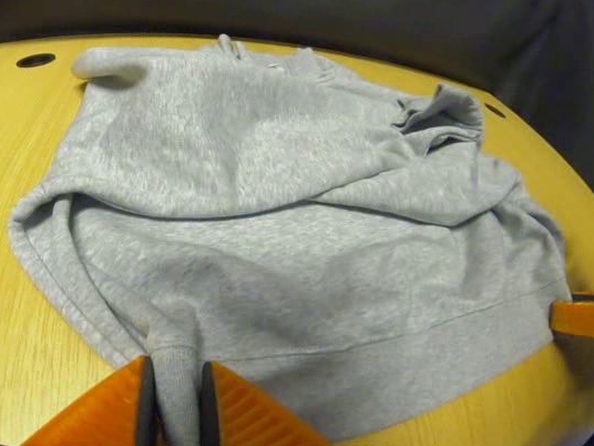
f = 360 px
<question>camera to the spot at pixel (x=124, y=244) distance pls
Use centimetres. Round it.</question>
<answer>16</answer>
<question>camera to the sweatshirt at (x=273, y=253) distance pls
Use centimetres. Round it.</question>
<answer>19</answer>
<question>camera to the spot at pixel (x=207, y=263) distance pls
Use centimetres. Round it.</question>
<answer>16</answer>
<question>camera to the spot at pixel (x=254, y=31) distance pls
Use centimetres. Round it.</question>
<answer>51</answer>
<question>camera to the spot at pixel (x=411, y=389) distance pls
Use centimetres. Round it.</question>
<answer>15</answer>
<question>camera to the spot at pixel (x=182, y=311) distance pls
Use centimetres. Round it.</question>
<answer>14</answer>
